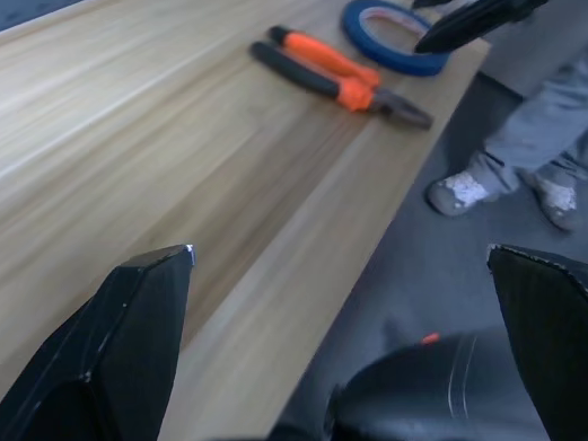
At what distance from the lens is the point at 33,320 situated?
0.206m

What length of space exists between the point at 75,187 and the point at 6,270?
0.187 feet

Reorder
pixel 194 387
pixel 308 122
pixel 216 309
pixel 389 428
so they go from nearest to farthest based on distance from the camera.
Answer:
pixel 194 387 < pixel 216 309 < pixel 308 122 < pixel 389 428

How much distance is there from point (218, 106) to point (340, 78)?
101mm

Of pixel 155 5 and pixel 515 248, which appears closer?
pixel 515 248

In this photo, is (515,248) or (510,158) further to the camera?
(510,158)

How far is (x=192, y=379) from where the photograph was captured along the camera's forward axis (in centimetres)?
21.0

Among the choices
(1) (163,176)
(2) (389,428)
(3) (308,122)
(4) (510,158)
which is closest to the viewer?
(1) (163,176)

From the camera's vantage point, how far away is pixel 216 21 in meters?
0.380

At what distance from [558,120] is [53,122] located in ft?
3.656

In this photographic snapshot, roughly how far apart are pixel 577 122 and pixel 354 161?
38.20 inches

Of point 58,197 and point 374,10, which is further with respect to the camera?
point 374,10

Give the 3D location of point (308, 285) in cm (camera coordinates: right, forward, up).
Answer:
(0.8, 25.5, -3.8)

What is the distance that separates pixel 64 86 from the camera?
0.958 ft

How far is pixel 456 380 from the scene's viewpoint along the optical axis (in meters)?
0.360

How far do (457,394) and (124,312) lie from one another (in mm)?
352

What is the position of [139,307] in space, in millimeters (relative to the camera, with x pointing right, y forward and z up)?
(-25, 73, -14)

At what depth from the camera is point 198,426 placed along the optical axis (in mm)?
199

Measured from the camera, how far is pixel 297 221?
27.9cm

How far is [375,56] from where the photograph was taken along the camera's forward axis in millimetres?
406

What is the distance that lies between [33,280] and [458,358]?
1.036 ft

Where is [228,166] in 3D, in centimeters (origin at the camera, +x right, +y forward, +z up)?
(-4.2, 29.0, 3.5)

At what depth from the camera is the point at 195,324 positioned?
0.740ft
